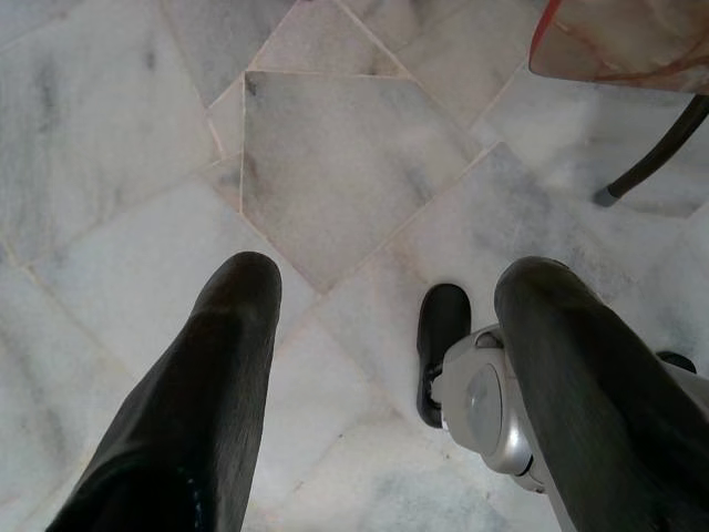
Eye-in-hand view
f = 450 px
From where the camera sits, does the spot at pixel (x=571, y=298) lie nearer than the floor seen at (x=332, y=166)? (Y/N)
Y
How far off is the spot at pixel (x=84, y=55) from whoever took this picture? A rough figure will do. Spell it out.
Sixty-nine centimetres
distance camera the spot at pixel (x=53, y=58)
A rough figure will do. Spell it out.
Sixty-nine centimetres
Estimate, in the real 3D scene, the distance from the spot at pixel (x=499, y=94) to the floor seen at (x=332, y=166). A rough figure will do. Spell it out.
Twenty-six centimetres
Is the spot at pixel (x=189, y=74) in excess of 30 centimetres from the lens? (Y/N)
Y
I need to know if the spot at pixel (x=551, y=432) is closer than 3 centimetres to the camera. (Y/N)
N
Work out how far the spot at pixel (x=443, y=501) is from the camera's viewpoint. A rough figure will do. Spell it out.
Sixty-three centimetres
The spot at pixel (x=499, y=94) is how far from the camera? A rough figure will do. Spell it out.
Sixty-four centimetres
